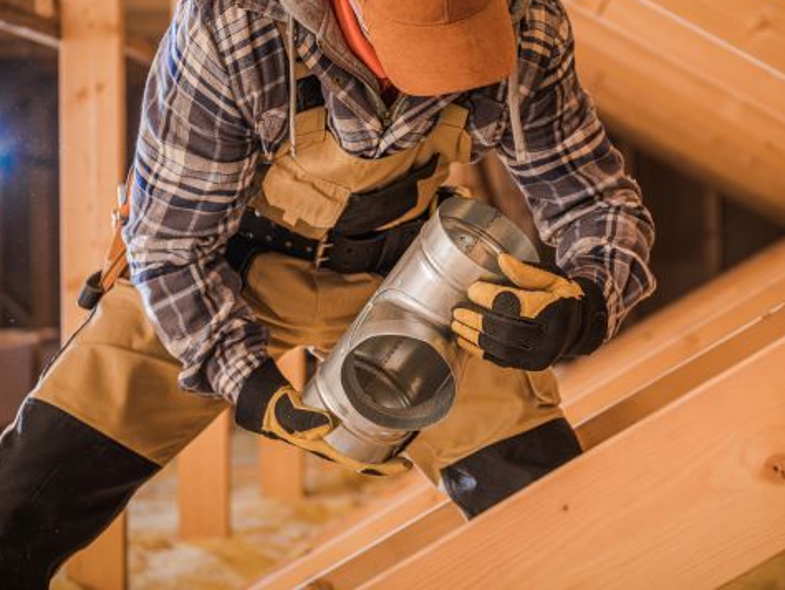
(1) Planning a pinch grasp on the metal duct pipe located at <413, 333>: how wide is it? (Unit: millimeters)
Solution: Close to 130 mm.
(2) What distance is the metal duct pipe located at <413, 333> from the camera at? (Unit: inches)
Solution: 65 in or so.
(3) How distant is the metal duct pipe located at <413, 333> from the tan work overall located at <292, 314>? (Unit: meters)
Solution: Straight line: 0.33 m.
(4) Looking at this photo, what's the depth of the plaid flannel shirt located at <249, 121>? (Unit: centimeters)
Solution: 174 cm, roughly.
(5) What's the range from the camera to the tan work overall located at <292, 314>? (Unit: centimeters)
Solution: It's about 193 cm away.
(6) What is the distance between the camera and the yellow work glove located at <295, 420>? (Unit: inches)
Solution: That's 68 in.
